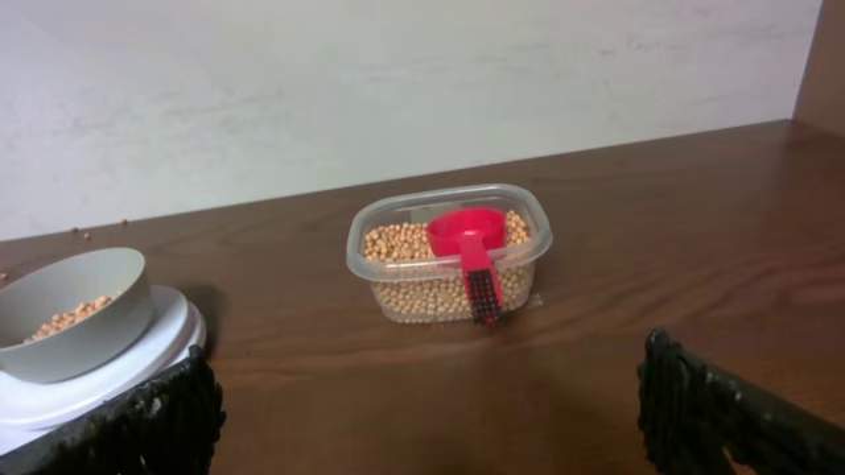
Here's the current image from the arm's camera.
### Is the pointing axis of your fingers within 3.4 cm of the red scoop located at 468,231? Answer yes or no.
No.

### How far away from the fingertips is the bowl located at 107,271?
37.8 cm.

### What's the remaining forward stroke to the red scoop located at 468,231?
24.4 cm.

